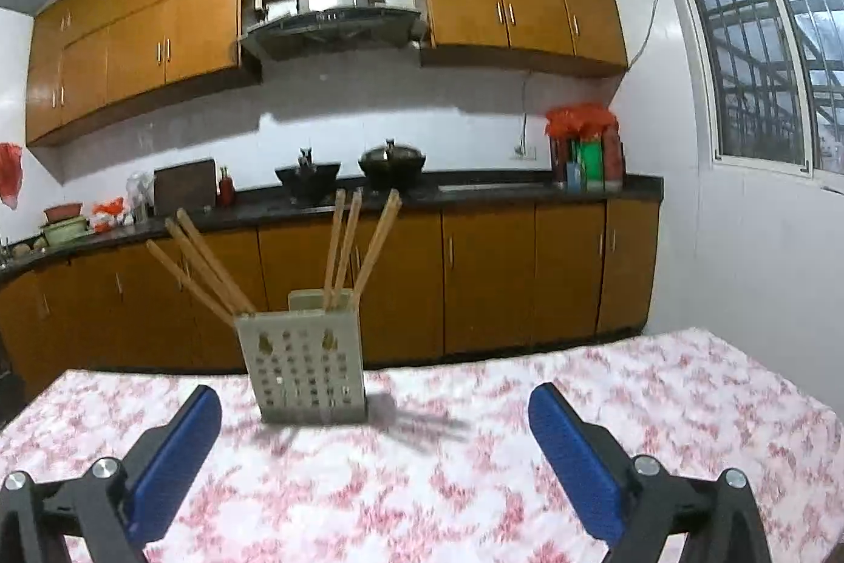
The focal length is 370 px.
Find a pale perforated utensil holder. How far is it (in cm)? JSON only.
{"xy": [302, 356], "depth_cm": 39.0}
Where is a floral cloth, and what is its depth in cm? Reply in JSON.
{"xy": [424, 543], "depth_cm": 25.1}
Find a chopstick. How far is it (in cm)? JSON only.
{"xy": [383, 228], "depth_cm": 32.7}
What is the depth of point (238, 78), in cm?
166.2
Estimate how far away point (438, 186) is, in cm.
196.3
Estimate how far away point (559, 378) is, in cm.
46.4
